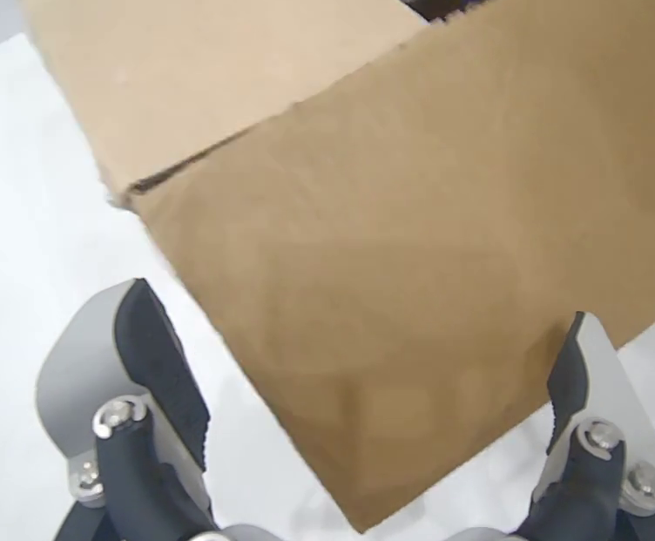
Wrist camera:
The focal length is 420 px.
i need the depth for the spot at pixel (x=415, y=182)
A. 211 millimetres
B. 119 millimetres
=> B.
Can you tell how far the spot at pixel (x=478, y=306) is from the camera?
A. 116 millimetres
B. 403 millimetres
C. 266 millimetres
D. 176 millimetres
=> A.
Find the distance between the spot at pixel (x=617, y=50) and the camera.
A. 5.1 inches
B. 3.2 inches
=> A.
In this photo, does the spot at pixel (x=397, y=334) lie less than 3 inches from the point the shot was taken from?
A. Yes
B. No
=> B.
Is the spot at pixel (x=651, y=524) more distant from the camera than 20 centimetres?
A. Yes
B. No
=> B.
